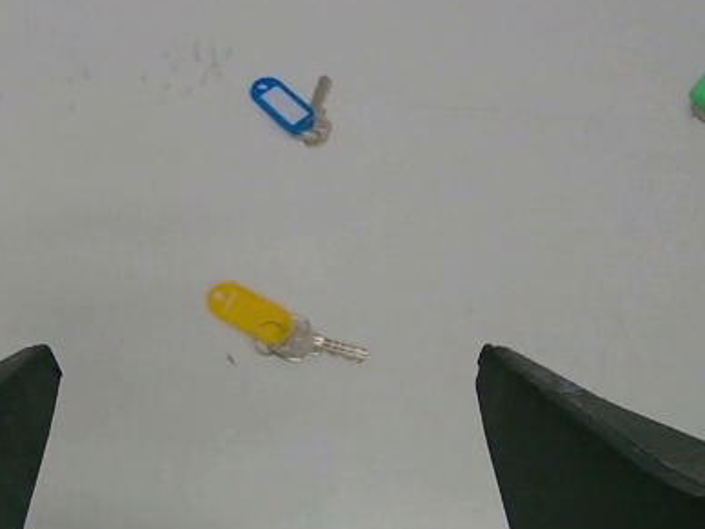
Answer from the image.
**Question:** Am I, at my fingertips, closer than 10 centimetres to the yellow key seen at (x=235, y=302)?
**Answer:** No.

